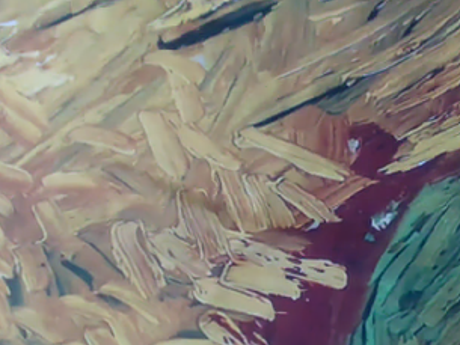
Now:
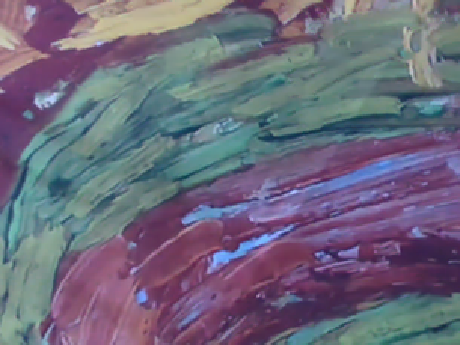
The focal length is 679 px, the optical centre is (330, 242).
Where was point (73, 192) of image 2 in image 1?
[423, 302]
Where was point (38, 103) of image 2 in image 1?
[375, 225]
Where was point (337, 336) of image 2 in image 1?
out of view
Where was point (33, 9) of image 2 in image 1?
[356, 142]
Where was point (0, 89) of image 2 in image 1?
[338, 218]
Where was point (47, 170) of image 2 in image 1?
[397, 286]
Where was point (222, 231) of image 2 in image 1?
out of view
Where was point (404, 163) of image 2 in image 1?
out of view
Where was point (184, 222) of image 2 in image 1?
out of view
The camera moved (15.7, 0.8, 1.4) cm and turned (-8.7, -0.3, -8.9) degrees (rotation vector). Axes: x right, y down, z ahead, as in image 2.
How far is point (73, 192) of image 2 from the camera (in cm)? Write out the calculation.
Match in image 1: (423, 302)
Lens distortion: small
Without the rotation = (423, 302) rotated by (8.7, 0.3, 8.9) degrees = (424, 213)
Parallax in x = 424 - 73 = 351 px
Pixels from centre = 424 - 330 = 94 px
Depth = (focal length · move right - pixels from centre · move ahead) / parallax = (679 · 15.7 - 94 · 1.4) / 351 = (10660.3 - 131.6) / 351 = 10528.7 / 351 = 30.0 cm
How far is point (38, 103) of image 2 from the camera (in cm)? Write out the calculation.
Match in image 1: (375, 225)
Lens distortion: small
Without the rotation = (375, 225) rotated by (8.7, 0.3, 8.9) degrees = (389, 129)
Parallax in x = 389 - 38 = 351 px
Pixels from centre = 389 - 330 = 59 px
Depth = (focal length · move right - pixels from centre · move ahead) / parallax = (679 · 15.7 - 59 · 1.4) / 351 = (10660.3 - 82.6) / 351 = 10577.7 / 351 = 30.1 cm
